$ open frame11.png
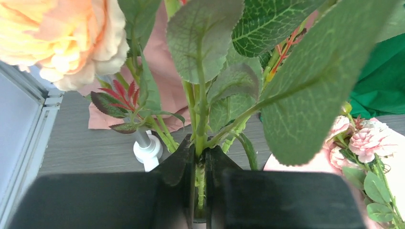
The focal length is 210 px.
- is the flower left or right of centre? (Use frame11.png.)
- right
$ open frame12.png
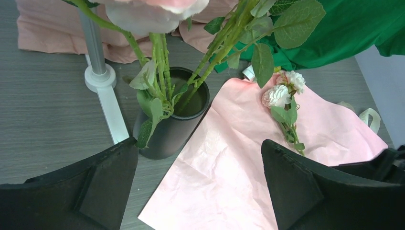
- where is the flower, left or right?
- right
